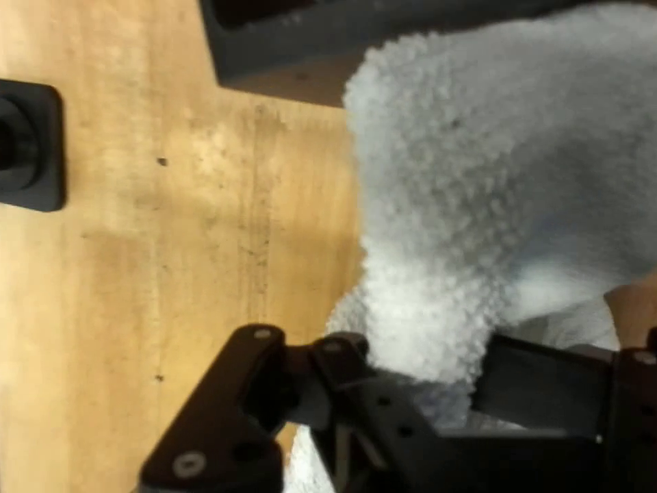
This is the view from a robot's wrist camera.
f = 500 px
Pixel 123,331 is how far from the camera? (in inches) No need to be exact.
The depth is 13 inches.
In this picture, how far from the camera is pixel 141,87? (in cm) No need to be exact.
I'd estimate 29 centimetres.
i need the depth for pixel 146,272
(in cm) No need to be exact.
About 32 centimetres from the camera.
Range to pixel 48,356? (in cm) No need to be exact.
Roughly 37 centimetres from the viewpoint.
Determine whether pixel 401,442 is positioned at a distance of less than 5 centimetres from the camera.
nope
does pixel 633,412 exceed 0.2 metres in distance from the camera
nope
